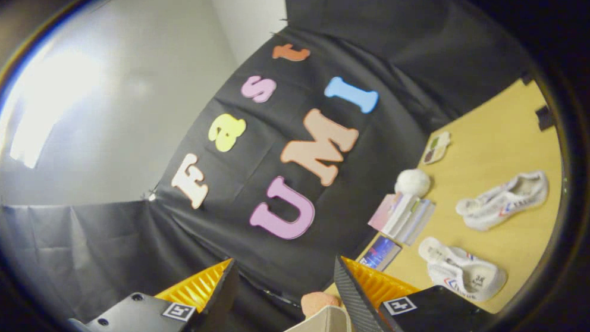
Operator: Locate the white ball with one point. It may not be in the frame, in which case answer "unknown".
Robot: 413,182
